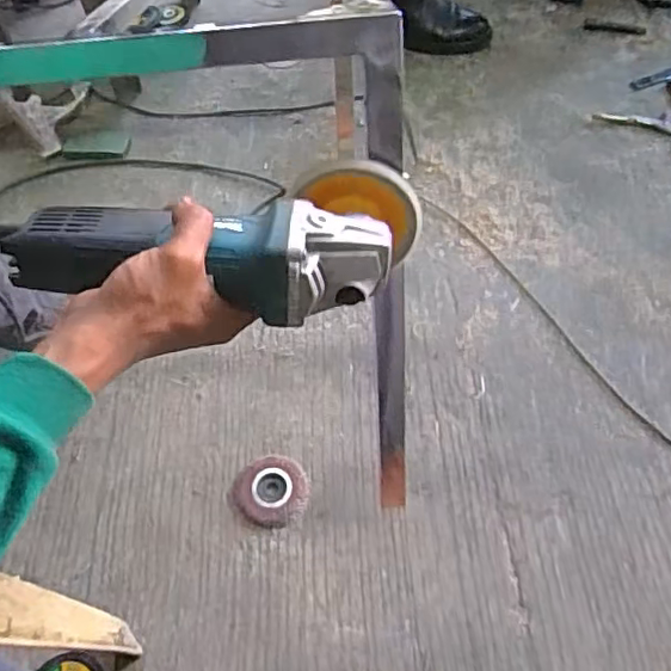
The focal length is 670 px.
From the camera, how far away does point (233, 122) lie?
1.304m

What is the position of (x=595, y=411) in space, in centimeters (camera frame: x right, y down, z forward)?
(34.9, 9.9, 93.6)

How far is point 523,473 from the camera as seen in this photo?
89.5 cm

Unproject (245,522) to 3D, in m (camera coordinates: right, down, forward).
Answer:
(-0.115, 0.233, 0.859)

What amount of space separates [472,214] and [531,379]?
1.071ft

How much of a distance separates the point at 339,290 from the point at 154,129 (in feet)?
3.274

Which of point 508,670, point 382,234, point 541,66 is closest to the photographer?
point 382,234

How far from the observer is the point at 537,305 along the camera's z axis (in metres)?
1.035

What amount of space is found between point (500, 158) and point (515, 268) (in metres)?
0.265

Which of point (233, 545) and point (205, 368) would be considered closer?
point (233, 545)

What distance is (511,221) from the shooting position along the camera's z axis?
114.1 centimetres

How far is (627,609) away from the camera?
808mm

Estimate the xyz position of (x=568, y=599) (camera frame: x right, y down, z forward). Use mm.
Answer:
(267, 301, 813)

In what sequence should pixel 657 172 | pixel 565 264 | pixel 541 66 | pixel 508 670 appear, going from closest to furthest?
pixel 508 670, pixel 565 264, pixel 657 172, pixel 541 66

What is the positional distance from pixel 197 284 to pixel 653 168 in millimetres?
1072

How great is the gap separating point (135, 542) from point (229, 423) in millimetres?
194

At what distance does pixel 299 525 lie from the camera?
852 mm

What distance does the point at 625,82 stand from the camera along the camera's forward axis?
1.347 metres

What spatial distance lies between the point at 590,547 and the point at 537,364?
0.249m

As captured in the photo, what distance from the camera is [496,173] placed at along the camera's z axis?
1.204 metres

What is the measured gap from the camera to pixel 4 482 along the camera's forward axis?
13.48 inches

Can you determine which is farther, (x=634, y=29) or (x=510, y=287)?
(x=634, y=29)

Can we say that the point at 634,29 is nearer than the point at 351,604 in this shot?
No
